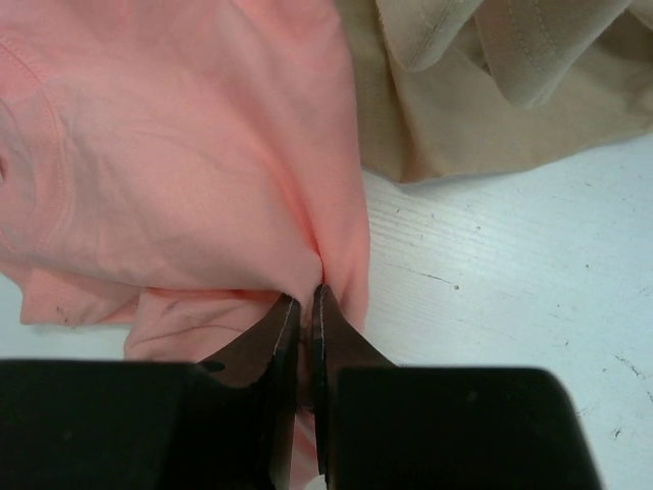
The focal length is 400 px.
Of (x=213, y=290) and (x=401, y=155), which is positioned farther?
(x=401, y=155)

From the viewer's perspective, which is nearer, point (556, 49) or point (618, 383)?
point (556, 49)

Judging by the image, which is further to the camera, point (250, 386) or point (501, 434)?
point (250, 386)

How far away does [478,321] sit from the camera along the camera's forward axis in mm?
218

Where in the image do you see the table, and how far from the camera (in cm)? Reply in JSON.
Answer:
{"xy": [510, 287], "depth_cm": 21.9}

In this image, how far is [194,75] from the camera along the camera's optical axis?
167 millimetres

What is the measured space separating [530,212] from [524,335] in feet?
0.222

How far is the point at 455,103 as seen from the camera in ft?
0.674

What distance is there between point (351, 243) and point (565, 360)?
0.152 m

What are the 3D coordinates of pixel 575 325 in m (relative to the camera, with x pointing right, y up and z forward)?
(0.137, -0.041, 0.218)

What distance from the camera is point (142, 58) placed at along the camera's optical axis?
0.600 feet

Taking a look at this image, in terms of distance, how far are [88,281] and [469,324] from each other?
0.635 ft

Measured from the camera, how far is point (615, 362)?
0.711 feet

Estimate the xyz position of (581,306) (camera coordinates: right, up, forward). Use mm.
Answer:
(140, -31, 218)

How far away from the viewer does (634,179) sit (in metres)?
0.221

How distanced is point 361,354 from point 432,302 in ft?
0.469

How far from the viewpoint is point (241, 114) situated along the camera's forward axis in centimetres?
15.3

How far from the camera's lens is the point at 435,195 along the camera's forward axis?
221mm

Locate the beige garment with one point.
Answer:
(490, 92)

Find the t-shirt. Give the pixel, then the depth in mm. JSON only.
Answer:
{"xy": [205, 164], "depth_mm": 146}
